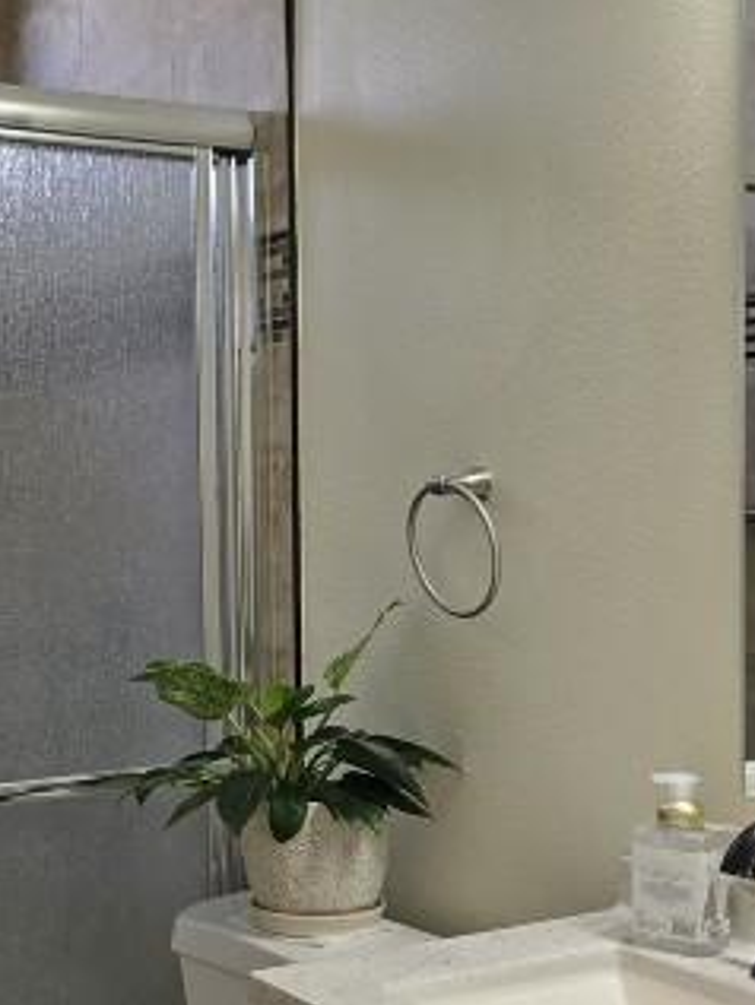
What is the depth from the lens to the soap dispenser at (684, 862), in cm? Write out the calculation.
Edges: (667, 771), (682, 953)
Real span parallel to the image plane ≈ 17.9 cm
Apparent span = √((682 − 667)² + (953 − 771)²) = 183 px
Focal length ≈ 1710 px
Depth = focal length × real span ÷ apparent span = 1710 × 17.9 ÷ 183 = 167.3 cm
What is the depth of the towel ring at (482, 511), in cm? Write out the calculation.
Edges: (446, 474), (461, 623)
Real span parallel to the image plane ≈ 18.5 cm
Apparent span = √((461 − 446)² + (623 − 474)²) = 150 px
Depth = focal length × real span ÷ apparent span = 1710 × 18.5 ÷ 150 = 210.9 cm
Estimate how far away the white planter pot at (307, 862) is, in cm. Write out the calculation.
Edges: (240, 857), (388, 857)
Real span parallel to the image plane ≈ 18.1 cm
Apparent span = 388 − 240 = 148 px
Depth = focal length × real span ÷ apparent span = 1710 × 18.1 ÷ 148 = 209.1 cm
